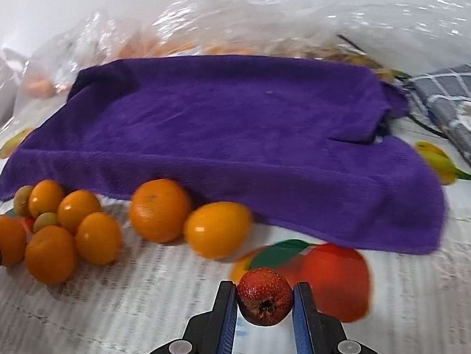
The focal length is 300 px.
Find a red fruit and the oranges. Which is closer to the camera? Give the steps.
Red fruit: pixel (264, 296), depth ≈ 10.8 cm
Oranges: pixel (162, 210), depth ≈ 17.3 cm
Compare the depths: 10.8 < 17.3
Answer: red fruit
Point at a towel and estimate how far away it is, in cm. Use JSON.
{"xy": [239, 127], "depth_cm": 26.8}
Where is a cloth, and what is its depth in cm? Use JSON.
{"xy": [429, 297], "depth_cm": 15.5}
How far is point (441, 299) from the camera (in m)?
0.15
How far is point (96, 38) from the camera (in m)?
0.34
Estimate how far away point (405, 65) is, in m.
0.34
